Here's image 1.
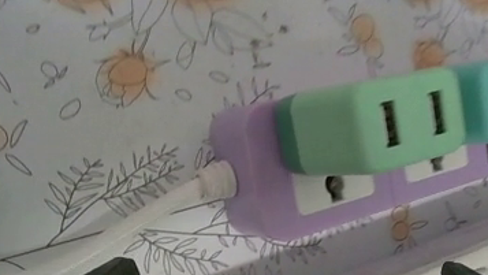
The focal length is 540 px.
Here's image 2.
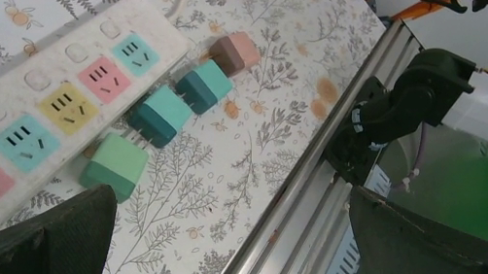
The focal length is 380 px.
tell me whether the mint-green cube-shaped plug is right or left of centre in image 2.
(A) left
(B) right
A
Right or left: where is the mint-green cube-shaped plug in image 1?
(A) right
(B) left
A
